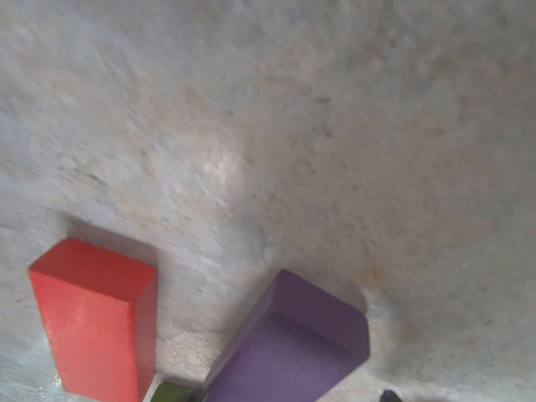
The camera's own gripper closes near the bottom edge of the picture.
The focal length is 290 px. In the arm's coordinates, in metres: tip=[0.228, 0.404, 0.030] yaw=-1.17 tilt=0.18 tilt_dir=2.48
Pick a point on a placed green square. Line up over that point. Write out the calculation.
Placed green square: pixel (169, 391)
Where the gripper would land: (289, 400)
Gap right in the picture ~ -0.052 m
Gap up in the picture ~ -0.025 m (as if seen from straight overhead; perspective puts the point's pixel above the landing spot)
Picture right, in the arm's axes = (cos(yaw), sin(yaw)) = (cos(-1.17), sin(-1.17)) = (0.390, -0.921)
Picture up, in the arm's axes = (-sin(yaw), cos(yaw)) = (0.921, 0.390)
Move = gap right * picture right + gap up * picture up = -0.052 * (0.390, -0.921) + (-0.025) * (0.921, 0.390) = (-0.043, 0.038) m
New position = tip + move = (0.228, 0.404) + (-0.043, 0.038) = (0.185, 0.442) m
Distance to move = sqrt((-0.043)**2 + 0.038**2) = 0.057 m
Lined up already (within 0.02 m)? 0.057 >= 0.02, so no
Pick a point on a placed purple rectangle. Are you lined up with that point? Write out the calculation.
Placed purple rectangle: pixel (300, 342)
Where the gripper would land: (289, 400)
Gap right in the picture ~ 0.004 m
Gap up in the picture ~ 0.029 m
Picture right, in the arm's axes = (cos(yaw), sin(yaw)) = (cos(-1.17), sin(-1.17)) = (0.390, -0.921)
Picture up, in the arm's axes = (-sin(yaw), cos(yaw)) = (0.921, 0.390)
Move = gap right * picture right + gap up * picture up = 0.004 * (0.390, -0.921) + 0.029 * (0.921, 0.390) = (0.028, 0.008) m
New position = tip + move = (0.228, 0.404) + (0.028, 0.008) = (0.256, 0.412) m
Distance to move = sqrt(0.028**2 + 0.008**2) = 0.029 m
Lined up (within 0.02 m)? 0.029 >= 0.02, so no
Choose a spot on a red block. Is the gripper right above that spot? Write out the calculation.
Red block: pixel (93, 288)
Where the gripper would land: (289, 400)
Gap right in the picture ~ -0.055 m
Gap up in the picture ~ 0.037 m
Picture right, in the arm's axes = (cos(yaw), sin(yaw)) = (cos(-1.17), sin(-1.17)) = (0.390, -0.921)
Picture up, in the arm's axes = (-sin(yaw), cos(yaw)) = (0.921, 0.390)
Move = gap right * picture right + gap up * picture up = -0.055 * (0.390, -0.921) + 0.037 * (0.921, 0.390) = (0.013, 0.065) m
New position = tip + move = (0.228, 0.404) + (0.013, 0.065) = (0.241, 0.469) m
Distance to move = sqrt(0.013**2 + 0.065**2) = 0.066 m
Lined up (within 0.02 m)? 0.066 >= 0.02, so no
